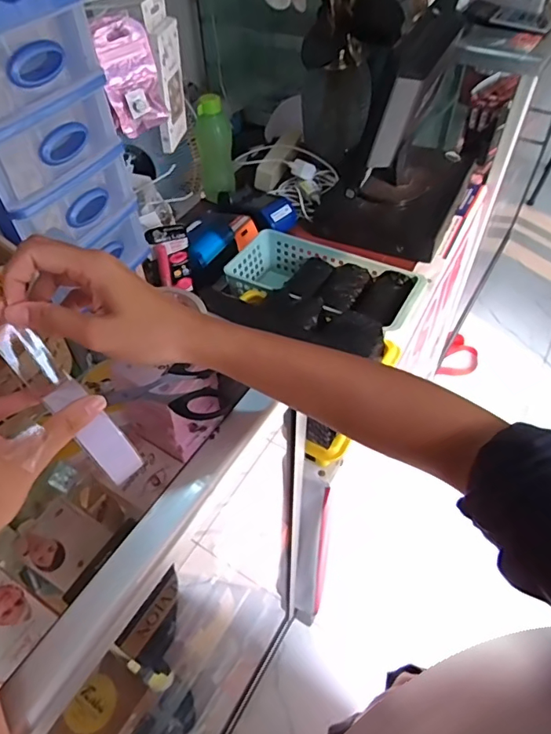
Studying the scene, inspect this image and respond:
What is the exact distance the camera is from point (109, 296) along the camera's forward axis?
0.980ft

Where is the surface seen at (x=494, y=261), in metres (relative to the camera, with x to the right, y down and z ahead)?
(0.868, -0.418, 1.923)

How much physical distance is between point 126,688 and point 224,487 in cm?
95.3

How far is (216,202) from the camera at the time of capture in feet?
3.266

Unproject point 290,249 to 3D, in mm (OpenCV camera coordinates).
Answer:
(26, -202, 838)

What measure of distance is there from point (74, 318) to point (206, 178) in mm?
770

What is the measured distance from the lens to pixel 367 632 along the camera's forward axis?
119.9 centimetres

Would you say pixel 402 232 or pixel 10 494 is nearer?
pixel 10 494

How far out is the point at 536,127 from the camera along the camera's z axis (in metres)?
2.064

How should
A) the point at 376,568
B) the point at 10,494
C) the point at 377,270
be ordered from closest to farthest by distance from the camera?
the point at 10,494, the point at 377,270, the point at 376,568

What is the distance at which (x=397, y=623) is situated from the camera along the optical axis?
117.2cm

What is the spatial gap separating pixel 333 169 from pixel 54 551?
2.957 feet

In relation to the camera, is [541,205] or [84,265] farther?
[541,205]

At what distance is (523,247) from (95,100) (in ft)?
6.629

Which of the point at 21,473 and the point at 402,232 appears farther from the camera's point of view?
the point at 402,232

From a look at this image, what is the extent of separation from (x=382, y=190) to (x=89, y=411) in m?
0.788

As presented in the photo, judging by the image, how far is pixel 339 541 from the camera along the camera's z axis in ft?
4.022

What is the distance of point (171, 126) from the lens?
0.554m

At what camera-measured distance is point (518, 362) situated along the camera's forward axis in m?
1.707

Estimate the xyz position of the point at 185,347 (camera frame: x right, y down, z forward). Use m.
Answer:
(-0.059, -0.013, 0.317)

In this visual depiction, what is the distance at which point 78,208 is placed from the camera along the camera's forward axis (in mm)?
421

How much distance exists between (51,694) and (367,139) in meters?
0.775

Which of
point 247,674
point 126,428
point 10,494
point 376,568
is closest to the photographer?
point 10,494
